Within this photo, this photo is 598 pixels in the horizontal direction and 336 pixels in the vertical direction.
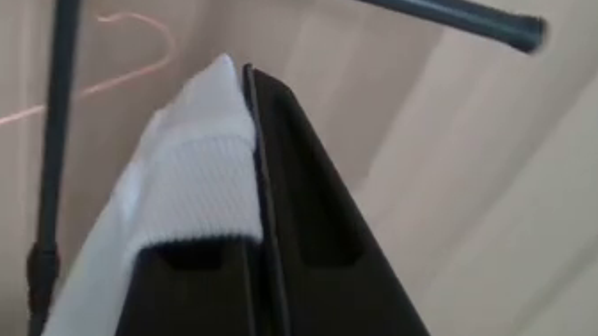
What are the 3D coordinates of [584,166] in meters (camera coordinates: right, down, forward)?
(0.358, -0.005, 0.817)

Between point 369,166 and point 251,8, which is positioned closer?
point 251,8

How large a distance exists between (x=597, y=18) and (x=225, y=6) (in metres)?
0.402

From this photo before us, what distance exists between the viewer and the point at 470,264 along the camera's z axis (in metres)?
0.952

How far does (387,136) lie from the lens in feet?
2.566

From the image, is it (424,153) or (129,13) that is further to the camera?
(424,153)

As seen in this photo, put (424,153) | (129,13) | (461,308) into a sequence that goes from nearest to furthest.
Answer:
(129,13) → (424,153) → (461,308)

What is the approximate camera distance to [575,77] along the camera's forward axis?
2.367 ft

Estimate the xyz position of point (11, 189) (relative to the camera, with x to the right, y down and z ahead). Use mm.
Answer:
(-477, 39, 918)

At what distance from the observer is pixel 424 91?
0.735 meters

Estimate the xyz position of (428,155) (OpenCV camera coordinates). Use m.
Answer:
(0.166, -0.018, 0.807)

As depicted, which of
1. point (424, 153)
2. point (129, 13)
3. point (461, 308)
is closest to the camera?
point (129, 13)

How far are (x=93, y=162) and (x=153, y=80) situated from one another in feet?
0.539

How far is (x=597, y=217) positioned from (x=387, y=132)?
32.5 centimetres

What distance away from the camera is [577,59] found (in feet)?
2.315

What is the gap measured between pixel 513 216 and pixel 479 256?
0.304 feet

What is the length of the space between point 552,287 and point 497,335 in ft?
0.479

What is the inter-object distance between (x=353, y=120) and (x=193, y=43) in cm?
22.9

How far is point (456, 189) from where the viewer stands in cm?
84.7

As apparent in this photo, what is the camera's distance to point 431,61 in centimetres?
70.6

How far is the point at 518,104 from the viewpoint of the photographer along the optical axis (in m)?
0.749

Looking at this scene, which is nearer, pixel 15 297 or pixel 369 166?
pixel 369 166

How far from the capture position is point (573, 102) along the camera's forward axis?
29.39 inches
